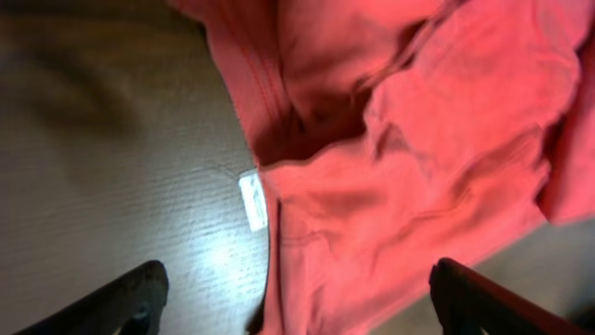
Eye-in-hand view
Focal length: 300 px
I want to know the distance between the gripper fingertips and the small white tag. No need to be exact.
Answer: 75 mm in a straight line.
